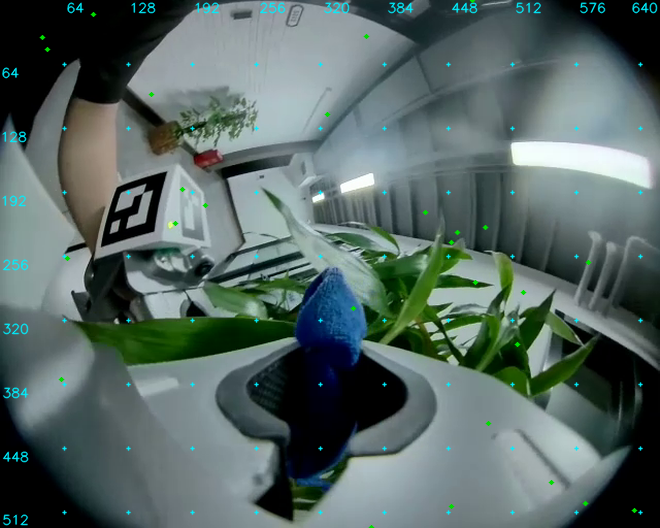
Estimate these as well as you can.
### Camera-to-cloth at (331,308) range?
0.08 meters

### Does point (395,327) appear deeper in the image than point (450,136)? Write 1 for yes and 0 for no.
0

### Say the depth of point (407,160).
1.91 meters

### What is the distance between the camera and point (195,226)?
0.11 meters

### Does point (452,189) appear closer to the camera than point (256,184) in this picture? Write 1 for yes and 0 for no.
1

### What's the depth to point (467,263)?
1.22 meters

